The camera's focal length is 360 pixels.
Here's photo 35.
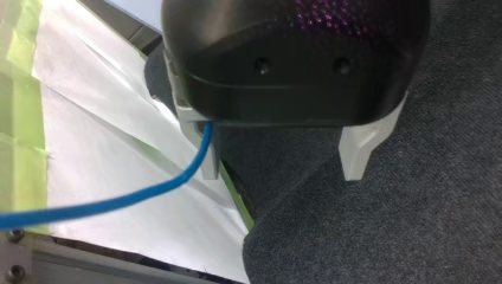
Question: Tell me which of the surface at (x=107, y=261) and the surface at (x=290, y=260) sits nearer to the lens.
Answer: The surface at (x=107, y=261)

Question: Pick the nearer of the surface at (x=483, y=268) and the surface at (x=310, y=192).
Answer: The surface at (x=483, y=268)

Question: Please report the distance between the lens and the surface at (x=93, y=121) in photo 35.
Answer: Around 43.4 centimetres

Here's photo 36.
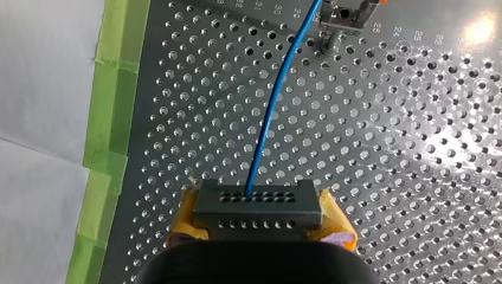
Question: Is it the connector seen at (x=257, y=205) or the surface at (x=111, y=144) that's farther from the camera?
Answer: The surface at (x=111, y=144)

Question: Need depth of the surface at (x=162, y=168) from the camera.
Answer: Around 39.9 centimetres

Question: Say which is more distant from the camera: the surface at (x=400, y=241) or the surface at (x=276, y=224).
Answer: The surface at (x=400, y=241)

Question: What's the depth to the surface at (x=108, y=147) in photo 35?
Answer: Around 41.9 centimetres

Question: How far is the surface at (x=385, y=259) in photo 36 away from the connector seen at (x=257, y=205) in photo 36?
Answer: Around 31.0 centimetres

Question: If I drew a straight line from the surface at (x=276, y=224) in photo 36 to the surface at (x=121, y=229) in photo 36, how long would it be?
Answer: Around 34.2 centimetres

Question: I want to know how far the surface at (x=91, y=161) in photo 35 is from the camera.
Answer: Around 36.8 centimetres

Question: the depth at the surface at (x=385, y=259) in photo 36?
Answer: Around 38.0 centimetres

